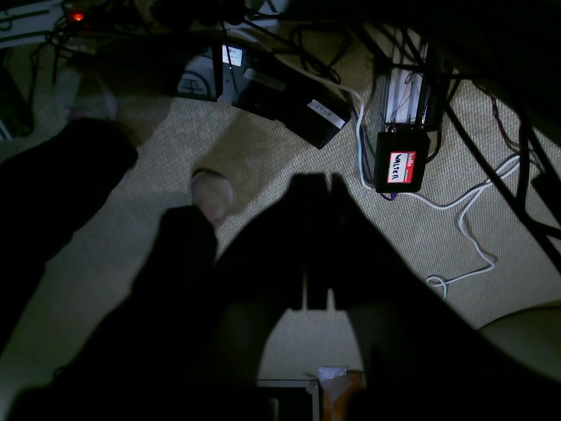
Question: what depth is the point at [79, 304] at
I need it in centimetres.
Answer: Its depth is about 113.9 cm.

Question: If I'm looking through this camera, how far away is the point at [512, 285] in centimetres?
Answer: Looks like 105.8 cm.

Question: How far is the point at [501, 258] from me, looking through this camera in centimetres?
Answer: It's roughly 97.4 cm from the lens.

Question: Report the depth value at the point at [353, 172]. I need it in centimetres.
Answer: 77.1 cm from the camera.

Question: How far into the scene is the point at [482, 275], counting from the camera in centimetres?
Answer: Maybe 103.2 cm.

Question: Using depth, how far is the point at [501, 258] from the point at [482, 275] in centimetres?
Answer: That's roughly 9.3 cm.

